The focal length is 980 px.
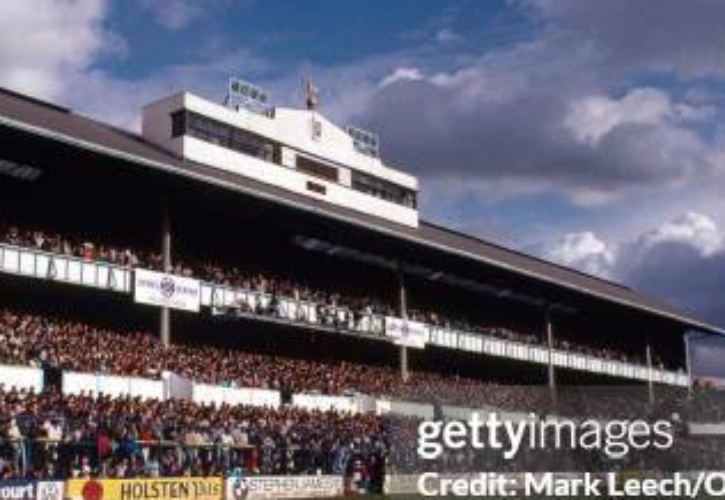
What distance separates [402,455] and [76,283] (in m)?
15.9

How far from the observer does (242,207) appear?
50463 millimetres

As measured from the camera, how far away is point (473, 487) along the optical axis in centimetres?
3182

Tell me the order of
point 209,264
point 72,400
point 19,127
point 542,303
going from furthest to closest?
point 542,303 > point 209,264 > point 19,127 > point 72,400

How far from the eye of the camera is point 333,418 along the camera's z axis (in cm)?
4032

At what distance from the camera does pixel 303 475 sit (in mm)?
31704

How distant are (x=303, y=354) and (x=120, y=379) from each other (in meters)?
19.1

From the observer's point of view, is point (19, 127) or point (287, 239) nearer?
point (19, 127)

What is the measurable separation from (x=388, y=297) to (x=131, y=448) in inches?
1373

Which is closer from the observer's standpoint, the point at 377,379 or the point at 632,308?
the point at 377,379

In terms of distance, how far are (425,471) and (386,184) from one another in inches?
1275

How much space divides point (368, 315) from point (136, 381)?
20.5 m

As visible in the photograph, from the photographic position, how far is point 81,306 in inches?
1742

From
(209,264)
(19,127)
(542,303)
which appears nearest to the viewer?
(19,127)

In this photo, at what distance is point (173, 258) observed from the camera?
4909cm

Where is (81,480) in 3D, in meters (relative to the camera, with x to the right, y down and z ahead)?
(-7.40, 6.08, 25.06)

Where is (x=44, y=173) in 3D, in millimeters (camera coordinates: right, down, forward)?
(-14176, -3451, 42828)

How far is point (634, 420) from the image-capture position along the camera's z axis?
4515 cm

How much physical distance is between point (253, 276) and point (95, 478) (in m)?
26.6

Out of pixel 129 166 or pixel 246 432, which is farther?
pixel 129 166

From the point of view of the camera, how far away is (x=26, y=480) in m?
23.7

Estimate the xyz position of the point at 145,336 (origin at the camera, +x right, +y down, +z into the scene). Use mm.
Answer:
(-9905, 3925, 44001)

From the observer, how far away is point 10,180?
42.3 m
